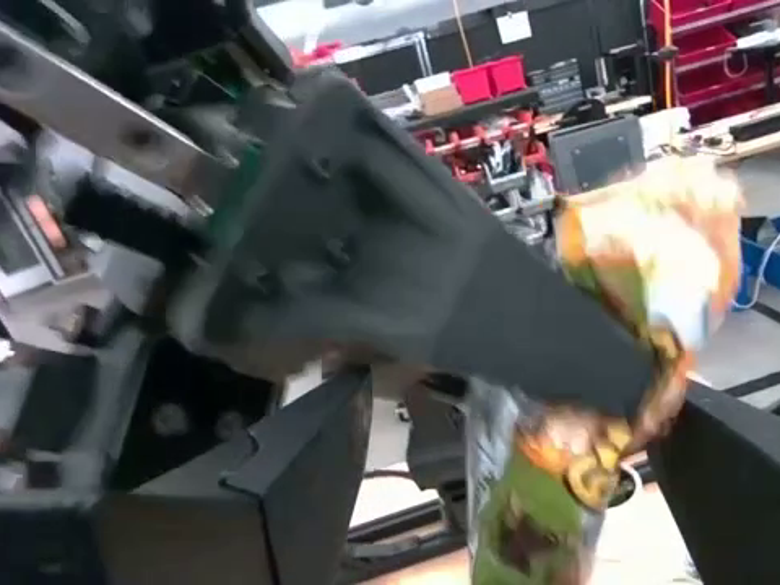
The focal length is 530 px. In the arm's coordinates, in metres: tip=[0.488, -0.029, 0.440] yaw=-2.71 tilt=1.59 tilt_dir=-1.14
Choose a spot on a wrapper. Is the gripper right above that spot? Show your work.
Wrapper: pixel (649, 241)
Where the gripper would land: (504, 385)
Error right in the image ~ 0.030 m
Error up in the image ~ -0.011 m (measured in the arm's xy plane; from this camera angle, the point appears above the landing spot)
Image right, in the arm's axes = (cos(yaw), sin(yaw)) = (cos(-2.71), sin(-2.71)) = (-0.908, -0.418)
Image up, in the arm's axes = (-sin(yaw), cos(yaw)) = (0.418, -0.908)
Move = error right * image right + error up * image up = 0.030 * (-0.908, -0.418) + (-0.011) * (0.418, -0.908) = (-0.032, -0.003) m
New position = tip + move = (0.488, -0.029) + (-0.032, -0.003) = (0.456, -0.032) m
Distance to move = sqrt((-0.032)**2 + (-0.003)**2) = 0.032 m
Lined up (within 0.02 m)? 0.032 >= 0.02, so no
